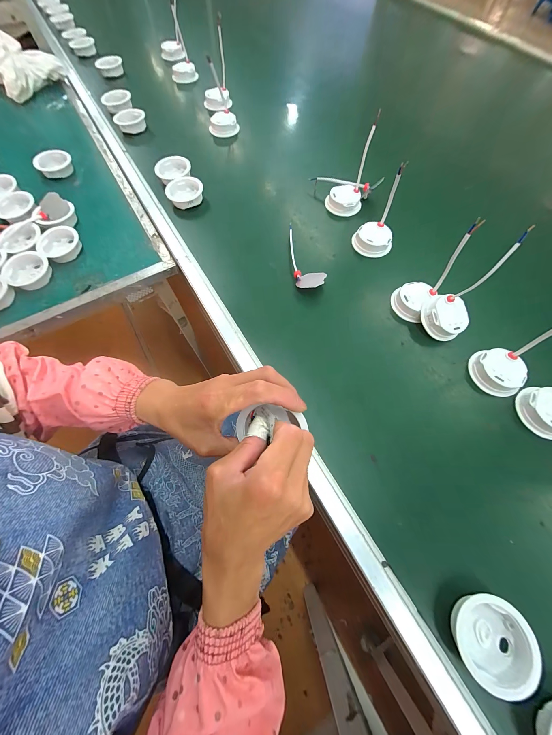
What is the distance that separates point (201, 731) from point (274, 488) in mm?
168

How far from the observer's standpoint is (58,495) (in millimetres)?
215

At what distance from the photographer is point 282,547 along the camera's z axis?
0.441 m

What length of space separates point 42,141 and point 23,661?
961 mm

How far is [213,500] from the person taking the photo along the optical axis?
20.0 centimetres

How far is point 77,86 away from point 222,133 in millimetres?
458

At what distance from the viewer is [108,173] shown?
1.921 feet

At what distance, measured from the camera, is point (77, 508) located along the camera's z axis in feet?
0.720

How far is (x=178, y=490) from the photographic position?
1.159 feet

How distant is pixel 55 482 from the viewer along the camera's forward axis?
0.221m

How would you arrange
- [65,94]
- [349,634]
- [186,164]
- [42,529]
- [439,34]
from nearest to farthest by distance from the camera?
[42,529], [186,164], [65,94], [349,634], [439,34]

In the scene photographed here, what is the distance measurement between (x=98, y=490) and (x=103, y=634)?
0.108m

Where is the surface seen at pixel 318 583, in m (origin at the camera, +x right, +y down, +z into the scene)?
(0.138, 0.703, 0.838)

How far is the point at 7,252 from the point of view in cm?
45.9

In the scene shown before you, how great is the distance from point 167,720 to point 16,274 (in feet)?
2.044

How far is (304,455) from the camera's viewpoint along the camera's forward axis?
8.28 inches

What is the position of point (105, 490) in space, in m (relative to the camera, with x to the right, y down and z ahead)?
(-0.171, 0.123, 0.259)

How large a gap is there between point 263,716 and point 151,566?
152 mm

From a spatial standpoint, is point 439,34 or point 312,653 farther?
point 439,34

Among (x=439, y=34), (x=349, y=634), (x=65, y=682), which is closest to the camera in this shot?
(x=65, y=682)

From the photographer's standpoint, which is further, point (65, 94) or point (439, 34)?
point (439, 34)

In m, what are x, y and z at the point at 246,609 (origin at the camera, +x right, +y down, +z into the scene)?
(-0.024, 0.195, 0.208)

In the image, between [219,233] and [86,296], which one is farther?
[219,233]
